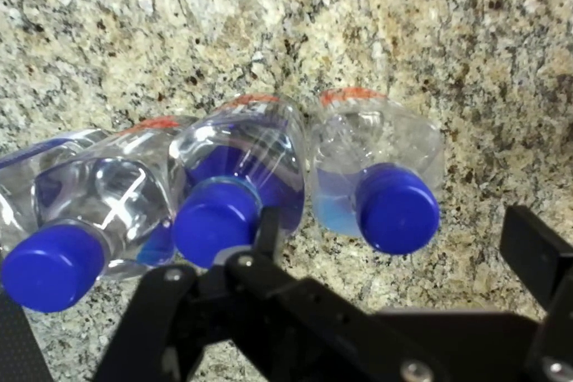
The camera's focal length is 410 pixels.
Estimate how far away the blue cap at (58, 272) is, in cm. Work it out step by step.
Real size ≈ 2.9 cm
Endpoints: (25, 239), (82, 296)
Apparent size = √((82 − 25)² + (296 − 239)²) = 81 px
Depth = focal length × real size ÷ apparent size = 410 × 2.9 ÷ 81 = 14.7 cm
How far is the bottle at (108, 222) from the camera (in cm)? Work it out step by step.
Real size ≈ 6.2 cm
Endpoints: (78, 155), (132, 276)
Apparent size = √((132 − 78)² + (276 − 155)²) = 133 px
Depth = focal length × real size ÷ apparent size = 410 × 6.2 ÷ 133 = 19.1 cm
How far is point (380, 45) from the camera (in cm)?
29.9
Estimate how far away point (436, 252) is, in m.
0.356
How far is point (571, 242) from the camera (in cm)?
35.6
